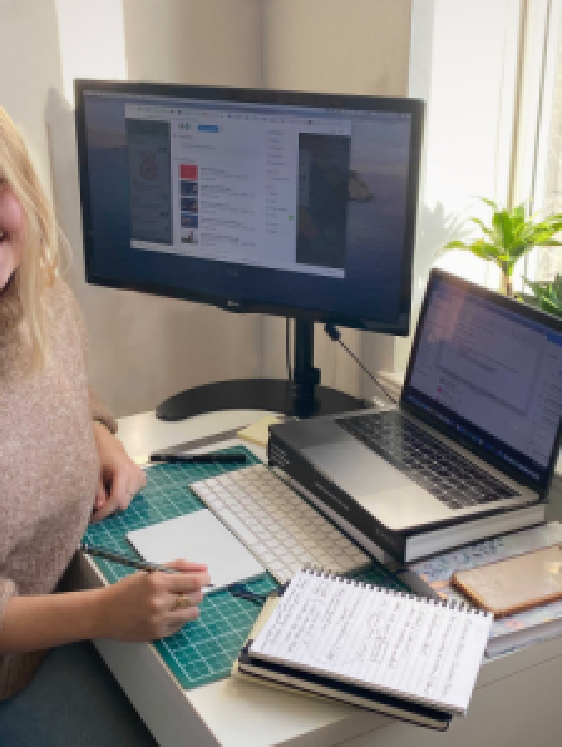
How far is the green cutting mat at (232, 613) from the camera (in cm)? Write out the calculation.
Edges: (172, 673), (383, 568)
True span across the view ≈ 26.4 cm
Apparent span = √((383 - 172)² + (673 - 568)²) = 236 px
Focal length ≈ 870 px
Depth = focal length × true span / apparent span = 870 × 26.4 / 236 = 97.3 cm
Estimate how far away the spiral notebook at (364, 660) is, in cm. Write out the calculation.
Edges: (261, 610), (478, 675)
True span across the view ≈ 21.4 cm
Apparent span = √((478 - 261)² + (675 - 610)²) = 227 px
Depth = focal length × true span / apparent span = 870 × 21.4 / 227 = 82.0 cm
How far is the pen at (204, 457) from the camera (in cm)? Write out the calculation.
Edges: (152, 460), (247, 456)
True span across the view ≈ 14.2 cm
Apparent span = √((247 - 152)² + (460 - 456)²) = 95 px
Depth = focal length × true span / apparent span = 870 × 14.2 / 95 = 130.0 cm
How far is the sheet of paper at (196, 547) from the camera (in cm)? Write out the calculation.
Edges: (127, 534), (264, 572)
True span across the view ≈ 17.4 cm
Apparent span = √((264 - 127)² + (572 - 534)²) = 142 px
Depth = focal length × true span / apparent span = 870 × 17.4 / 142 = 106.6 cm
